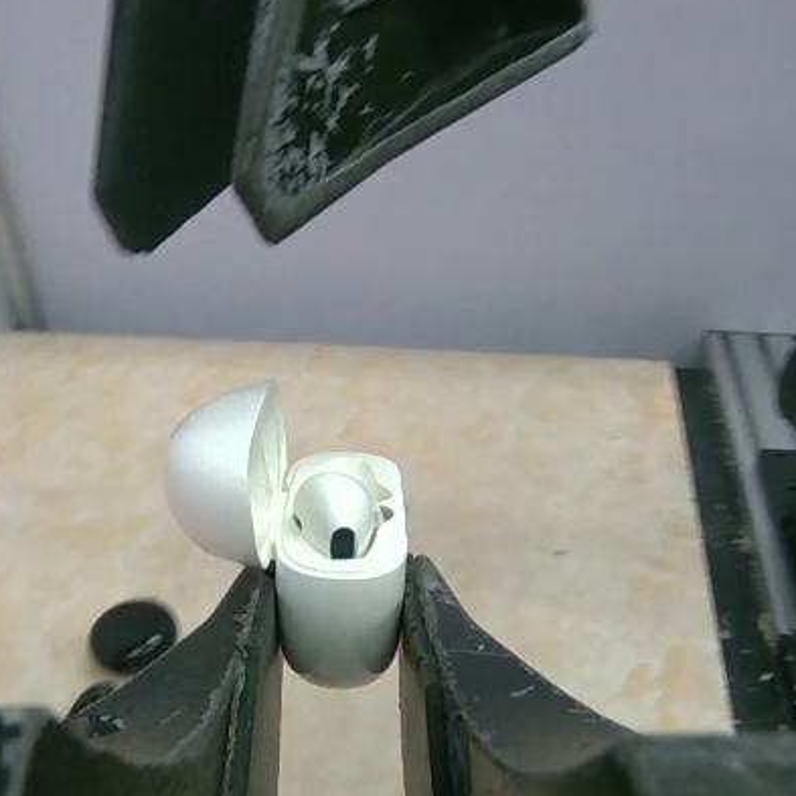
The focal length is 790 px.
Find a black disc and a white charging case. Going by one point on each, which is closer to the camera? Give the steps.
Black disc: at (134, 637), depth: about 43.0 cm
White charging case: at (341, 632), depth: about 11.7 cm
Comparison: 11.7 < 43.0
Closer to the camera: white charging case
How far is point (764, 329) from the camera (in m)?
0.715
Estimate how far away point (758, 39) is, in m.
0.596
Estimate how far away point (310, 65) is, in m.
0.112
